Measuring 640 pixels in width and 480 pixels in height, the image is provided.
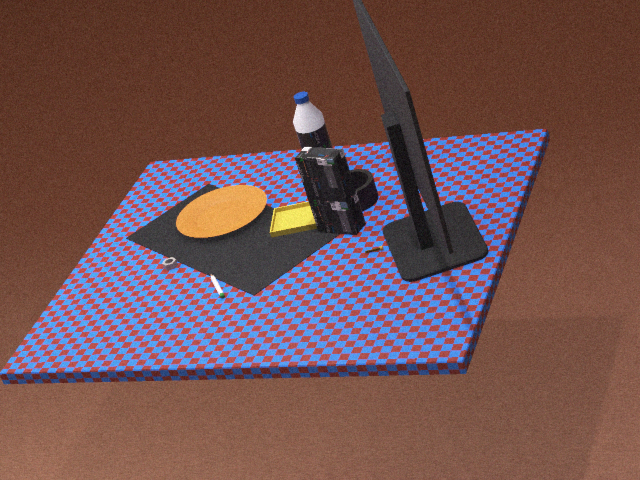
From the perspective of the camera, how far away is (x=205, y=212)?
3.379 meters

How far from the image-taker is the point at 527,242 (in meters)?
4.104

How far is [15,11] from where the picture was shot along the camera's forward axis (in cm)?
658.3

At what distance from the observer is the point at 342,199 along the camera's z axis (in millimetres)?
3104

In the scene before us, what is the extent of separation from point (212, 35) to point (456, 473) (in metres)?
2.772

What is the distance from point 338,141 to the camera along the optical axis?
15.916 ft

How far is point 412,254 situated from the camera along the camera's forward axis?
3013 mm

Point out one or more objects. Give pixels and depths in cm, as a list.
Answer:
- plate (221, 211): 336.4 cm
- tray (292, 219): 325.7 cm

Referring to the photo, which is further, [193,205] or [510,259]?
[510,259]

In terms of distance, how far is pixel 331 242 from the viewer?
314.9 centimetres

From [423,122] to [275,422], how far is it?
137.6 cm

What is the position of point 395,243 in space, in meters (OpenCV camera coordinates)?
(0.144, 0.007, 3.062)

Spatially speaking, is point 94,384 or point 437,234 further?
point 94,384

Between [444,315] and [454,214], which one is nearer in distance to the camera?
[444,315]

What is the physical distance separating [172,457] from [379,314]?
1.035 m

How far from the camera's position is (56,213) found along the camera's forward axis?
4.956 meters

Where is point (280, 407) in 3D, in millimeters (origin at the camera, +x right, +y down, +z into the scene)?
(-94, 397, 3796)

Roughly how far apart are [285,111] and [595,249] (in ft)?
4.752
